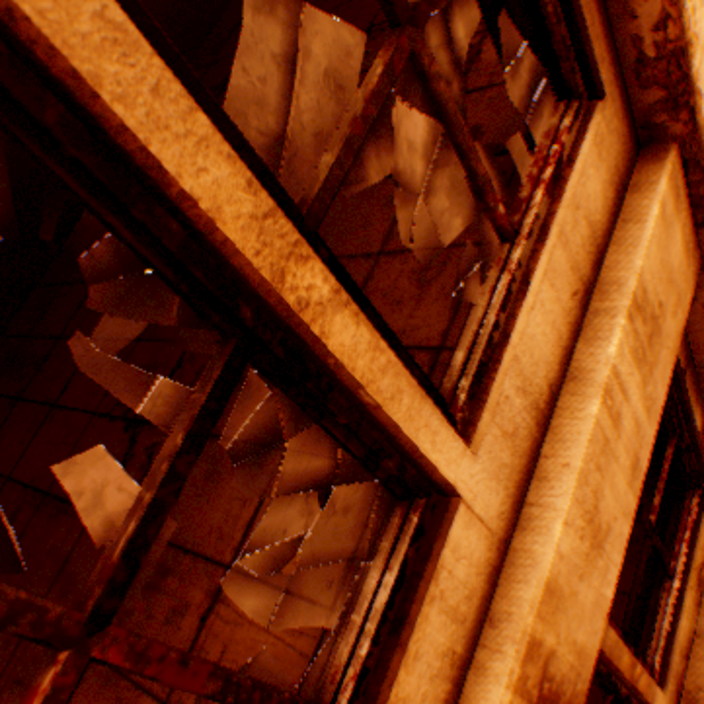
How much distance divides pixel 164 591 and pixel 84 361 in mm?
2192

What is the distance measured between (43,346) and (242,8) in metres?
4.42

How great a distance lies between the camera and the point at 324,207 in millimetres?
1306

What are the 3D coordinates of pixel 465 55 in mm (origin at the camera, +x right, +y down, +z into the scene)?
(631, -1694, 3884)

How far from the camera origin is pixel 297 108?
4.74 m

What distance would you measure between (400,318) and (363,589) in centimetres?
153

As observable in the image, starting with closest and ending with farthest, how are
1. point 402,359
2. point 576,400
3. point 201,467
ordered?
point 402,359 → point 576,400 → point 201,467

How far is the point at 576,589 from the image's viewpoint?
1.99 meters

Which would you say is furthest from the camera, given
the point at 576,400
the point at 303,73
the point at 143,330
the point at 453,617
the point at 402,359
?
the point at 303,73

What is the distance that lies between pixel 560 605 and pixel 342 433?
102 centimetres

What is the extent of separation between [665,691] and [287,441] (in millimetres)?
2813

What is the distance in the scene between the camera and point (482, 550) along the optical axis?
175 centimetres

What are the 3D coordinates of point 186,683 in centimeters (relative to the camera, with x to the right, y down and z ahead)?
(-30, 60, 105)

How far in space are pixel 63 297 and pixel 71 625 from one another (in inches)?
187

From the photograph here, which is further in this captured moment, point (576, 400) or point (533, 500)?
point (576, 400)

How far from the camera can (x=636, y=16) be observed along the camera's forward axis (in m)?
2.22

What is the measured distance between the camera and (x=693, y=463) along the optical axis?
402 cm

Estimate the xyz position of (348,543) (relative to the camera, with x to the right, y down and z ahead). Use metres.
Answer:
(-0.02, 0.71, 2.25)

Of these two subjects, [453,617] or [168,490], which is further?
[453,617]

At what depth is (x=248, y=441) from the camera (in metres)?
2.86

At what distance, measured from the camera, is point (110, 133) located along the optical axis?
0.86 meters

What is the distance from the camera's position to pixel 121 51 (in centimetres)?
86
